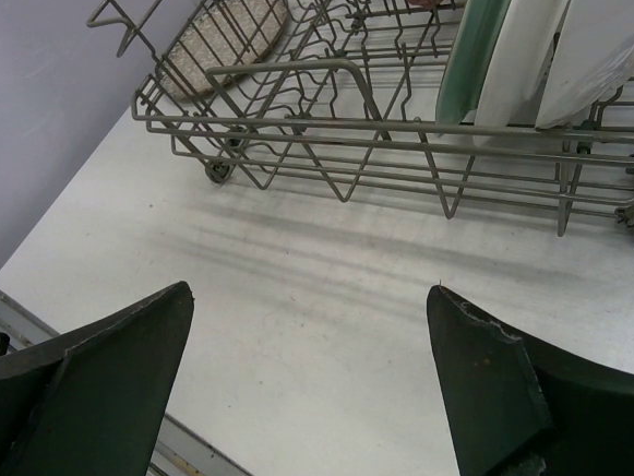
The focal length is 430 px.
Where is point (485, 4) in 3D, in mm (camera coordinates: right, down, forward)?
(103, -142, 260)

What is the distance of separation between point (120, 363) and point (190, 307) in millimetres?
50

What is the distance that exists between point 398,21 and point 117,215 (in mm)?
487

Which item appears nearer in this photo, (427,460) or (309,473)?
(427,460)

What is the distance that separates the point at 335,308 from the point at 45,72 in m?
0.68

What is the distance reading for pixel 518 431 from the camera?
0.08m

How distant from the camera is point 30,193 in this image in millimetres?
754

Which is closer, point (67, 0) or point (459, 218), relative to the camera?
point (459, 218)

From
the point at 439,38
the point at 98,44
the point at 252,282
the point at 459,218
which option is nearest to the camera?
the point at 459,218

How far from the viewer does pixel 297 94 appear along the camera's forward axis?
60.6 centimetres

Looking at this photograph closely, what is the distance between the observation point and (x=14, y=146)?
723 mm

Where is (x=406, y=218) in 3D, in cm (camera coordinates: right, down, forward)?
(9.0, -1.9, 43.0)

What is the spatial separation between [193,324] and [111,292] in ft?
0.53

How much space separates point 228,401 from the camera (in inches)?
16.06

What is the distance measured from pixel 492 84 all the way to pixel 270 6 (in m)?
0.56

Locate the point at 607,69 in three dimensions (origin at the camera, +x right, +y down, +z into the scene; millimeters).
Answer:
(136, -79, 196)

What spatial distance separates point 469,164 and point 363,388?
9.29 inches

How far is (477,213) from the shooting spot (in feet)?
1.31

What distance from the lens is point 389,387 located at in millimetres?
352

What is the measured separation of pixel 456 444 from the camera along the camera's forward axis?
0.381 feet

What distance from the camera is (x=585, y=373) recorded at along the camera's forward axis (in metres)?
0.07

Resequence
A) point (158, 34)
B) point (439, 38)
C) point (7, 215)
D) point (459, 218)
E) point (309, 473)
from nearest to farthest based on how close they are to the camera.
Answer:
point (309, 473) < point (459, 218) < point (439, 38) < point (7, 215) < point (158, 34)

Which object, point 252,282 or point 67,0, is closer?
point 252,282
